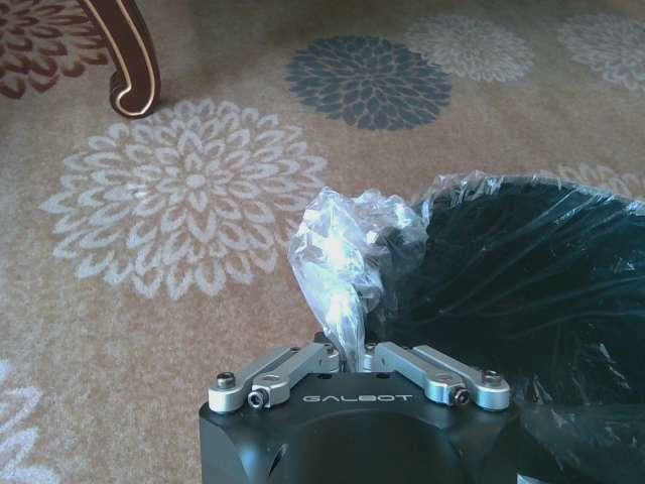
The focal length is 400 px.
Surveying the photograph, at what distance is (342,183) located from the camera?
69.8cm

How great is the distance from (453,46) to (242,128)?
24.66 inches

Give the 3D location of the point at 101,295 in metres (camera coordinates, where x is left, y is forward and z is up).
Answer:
(0.301, 0.532, -0.065)

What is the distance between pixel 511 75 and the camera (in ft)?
3.160

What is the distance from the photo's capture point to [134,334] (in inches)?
19.92

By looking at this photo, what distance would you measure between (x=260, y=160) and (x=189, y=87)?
0.263 meters

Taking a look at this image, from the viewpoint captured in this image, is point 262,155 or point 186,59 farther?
point 186,59

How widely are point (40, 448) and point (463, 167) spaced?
0.750 m

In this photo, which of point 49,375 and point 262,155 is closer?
point 49,375

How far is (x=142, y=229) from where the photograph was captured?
600 millimetres

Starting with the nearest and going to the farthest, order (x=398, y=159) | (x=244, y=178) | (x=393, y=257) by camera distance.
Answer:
(x=393, y=257) < (x=244, y=178) < (x=398, y=159)

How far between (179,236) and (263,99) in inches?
14.63

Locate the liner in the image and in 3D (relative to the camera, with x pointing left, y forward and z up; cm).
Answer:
(348, 257), at (-1.1, 18.3, -0.5)

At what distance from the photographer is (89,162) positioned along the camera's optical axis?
669mm

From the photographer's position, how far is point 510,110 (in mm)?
878

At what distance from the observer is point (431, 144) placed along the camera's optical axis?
78.3cm

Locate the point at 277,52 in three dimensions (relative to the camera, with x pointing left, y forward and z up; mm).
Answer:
(109, 922, 454)

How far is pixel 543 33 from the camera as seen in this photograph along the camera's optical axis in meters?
1.109
